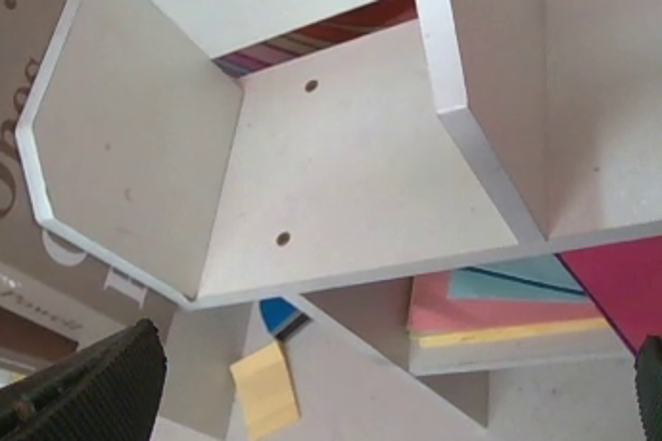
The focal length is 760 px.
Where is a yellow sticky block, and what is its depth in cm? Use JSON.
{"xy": [261, 374], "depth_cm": 66.3}
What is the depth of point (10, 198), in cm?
31.3
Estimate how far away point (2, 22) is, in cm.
32.4
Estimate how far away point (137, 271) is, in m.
0.361
